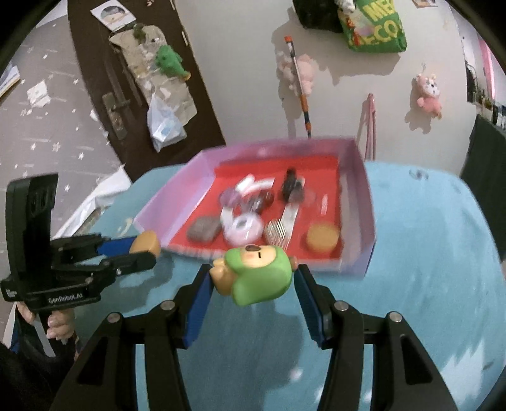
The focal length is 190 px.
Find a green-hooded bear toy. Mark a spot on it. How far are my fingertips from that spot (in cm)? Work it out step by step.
Where the fingertips would meet: pixel (255, 272), depth: about 12.9 cm
Green-hooded bear toy: pixel (259, 272), depth: about 9.9 cm
Ahead = object depth - fingertip depth = 9.9 - 12.9 = -3.0 cm
Right of the fingertips: about 0.2 cm
Down from the fingertips: about -0.9 cm
Distance = sqrt(ahead^2 + right^2 + down^2) = sqrt((-3.0)^2 + 0.2^2 + (-0.9)^2) = 3.1 cm
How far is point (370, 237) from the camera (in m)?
0.143
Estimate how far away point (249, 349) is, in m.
0.161
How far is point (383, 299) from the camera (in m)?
0.154
